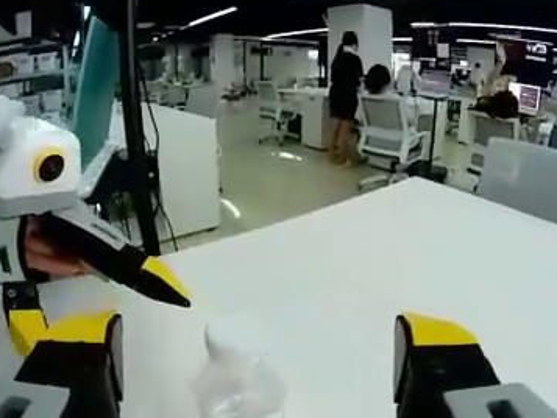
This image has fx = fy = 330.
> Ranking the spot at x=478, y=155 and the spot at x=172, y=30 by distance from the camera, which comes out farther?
The spot at x=172, y=30.
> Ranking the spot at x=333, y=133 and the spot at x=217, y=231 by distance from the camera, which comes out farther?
The spot at x=333, y=133.
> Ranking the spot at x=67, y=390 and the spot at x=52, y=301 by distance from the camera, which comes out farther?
The spot at x=52, y=301.
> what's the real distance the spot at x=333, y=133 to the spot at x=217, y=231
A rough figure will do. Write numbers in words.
One hundred ninety-six centimetres.
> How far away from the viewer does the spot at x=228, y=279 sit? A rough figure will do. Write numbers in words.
Forty-nine centimetres.
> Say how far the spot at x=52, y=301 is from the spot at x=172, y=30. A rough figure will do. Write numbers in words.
Five hundred five centimetres.
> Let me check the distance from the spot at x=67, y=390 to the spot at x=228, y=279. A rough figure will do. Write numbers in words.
Forty-four centimetres.
